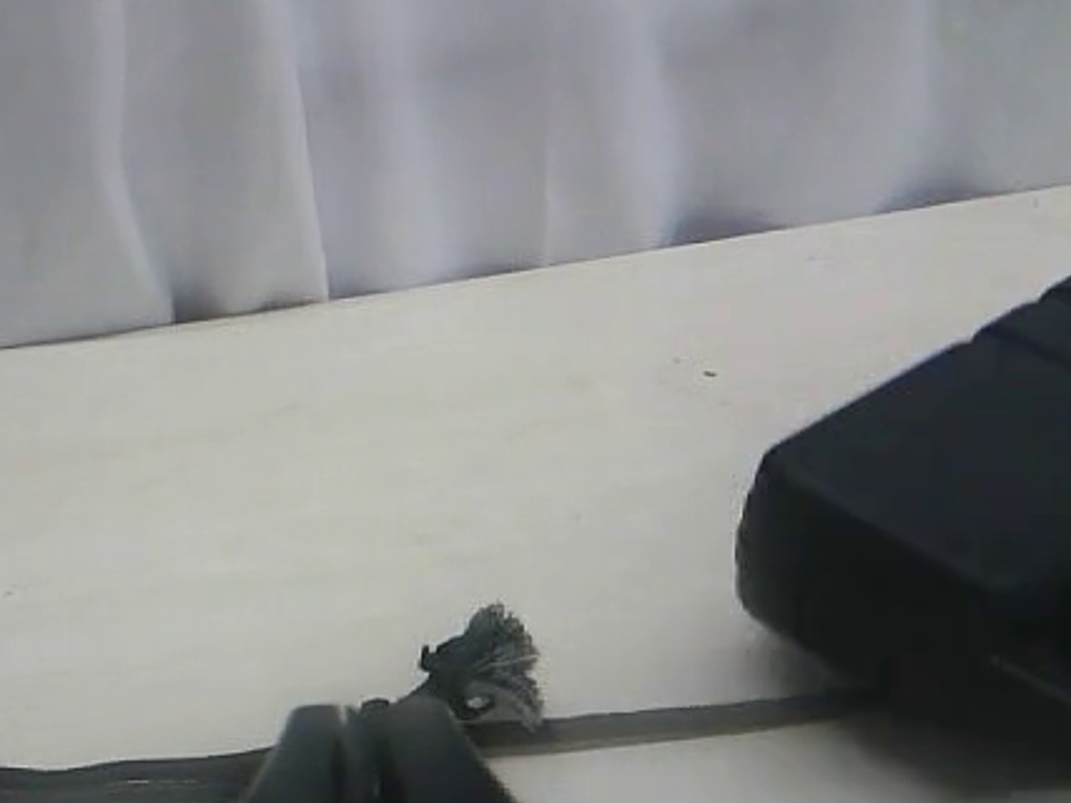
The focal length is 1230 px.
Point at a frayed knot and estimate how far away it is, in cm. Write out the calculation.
Location: (487, 663)
Endpoints: (420, 659), (535, 669)
Span in pixels = sqrt((535 - 420)^2 + (669 - 659)^2) = 115 px
Physical span ≈ 3.7 cm
Distance = focal length * physical span / span in pixels = 1230 * 3.7 / 115 = 39.6 cm
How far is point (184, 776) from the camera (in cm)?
37.7
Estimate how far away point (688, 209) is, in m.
0.668
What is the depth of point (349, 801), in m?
0.095
